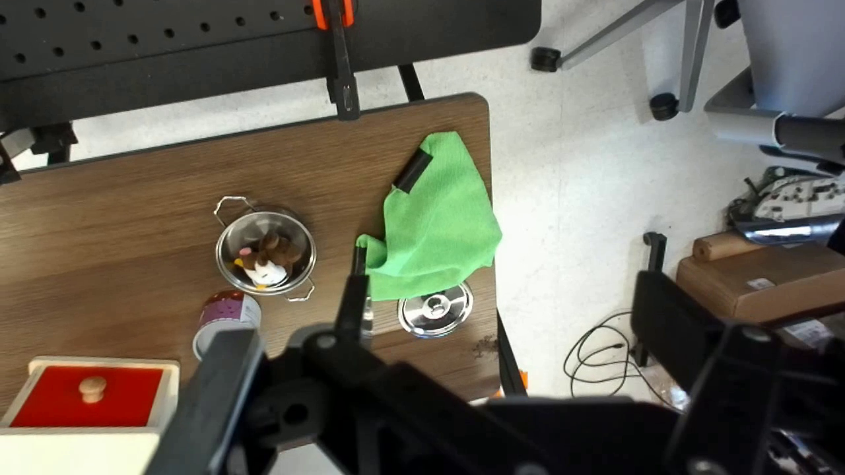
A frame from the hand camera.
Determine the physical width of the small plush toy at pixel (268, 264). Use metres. 0.054 m, roughly.
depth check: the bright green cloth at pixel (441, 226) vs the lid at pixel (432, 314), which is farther The lid is the more distant one.
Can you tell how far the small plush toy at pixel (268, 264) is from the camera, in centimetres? It's roughly 47.9 cm from the lens.
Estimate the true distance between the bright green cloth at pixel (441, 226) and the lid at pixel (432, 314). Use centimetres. My estimate is 13.8 cm.
